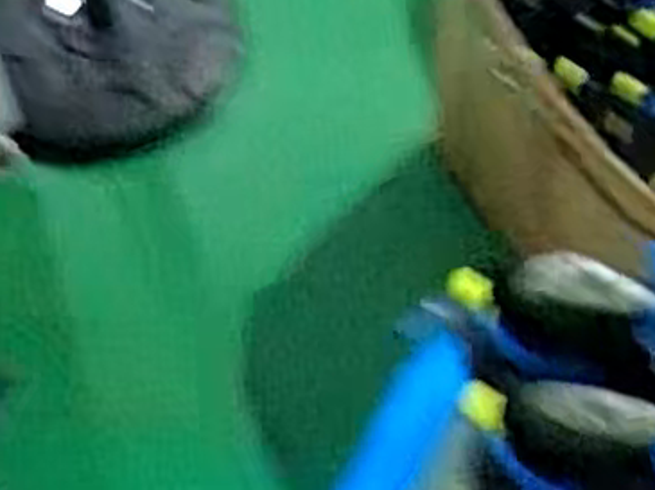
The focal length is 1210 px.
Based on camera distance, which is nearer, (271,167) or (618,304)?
(618,304)

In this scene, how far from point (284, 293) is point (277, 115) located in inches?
10.91

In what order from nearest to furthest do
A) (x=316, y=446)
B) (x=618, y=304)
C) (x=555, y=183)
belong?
1. (x=618, y=304)
2. (x=555, y=183)
3. (x=316, y=446)

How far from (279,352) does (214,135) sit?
1.192 ft

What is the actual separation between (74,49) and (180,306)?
442mm

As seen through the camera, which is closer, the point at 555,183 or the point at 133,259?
the point at 555,183

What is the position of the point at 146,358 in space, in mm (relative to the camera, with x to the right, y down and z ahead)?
(-263, 164, 1757)

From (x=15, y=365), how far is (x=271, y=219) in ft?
1.416

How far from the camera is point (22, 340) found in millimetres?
1748

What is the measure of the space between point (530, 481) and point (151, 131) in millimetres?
1245

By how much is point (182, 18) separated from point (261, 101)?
0.632 feet

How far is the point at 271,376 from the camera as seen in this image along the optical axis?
5.691ft

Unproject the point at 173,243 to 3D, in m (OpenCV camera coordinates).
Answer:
(-0.235, -0.003, 1.839)

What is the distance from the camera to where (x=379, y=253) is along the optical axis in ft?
5.662

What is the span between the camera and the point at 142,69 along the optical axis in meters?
1.890

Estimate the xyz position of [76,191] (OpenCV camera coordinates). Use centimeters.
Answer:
(-38.7, -8.3, 185.0)

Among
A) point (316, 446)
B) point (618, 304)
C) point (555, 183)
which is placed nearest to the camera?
point (618, 304)

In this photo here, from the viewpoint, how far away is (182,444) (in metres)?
1.706

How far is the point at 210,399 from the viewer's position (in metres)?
1.737

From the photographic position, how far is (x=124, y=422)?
171.9cm

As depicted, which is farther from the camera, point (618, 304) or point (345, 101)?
point (345, 101)

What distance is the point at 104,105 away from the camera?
1.858m

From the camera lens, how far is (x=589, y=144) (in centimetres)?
135.5
